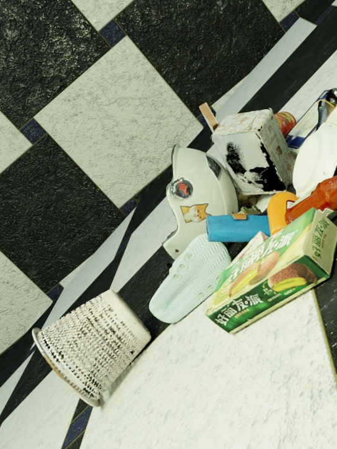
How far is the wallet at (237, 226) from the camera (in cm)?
112.8
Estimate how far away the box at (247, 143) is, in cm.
130.2
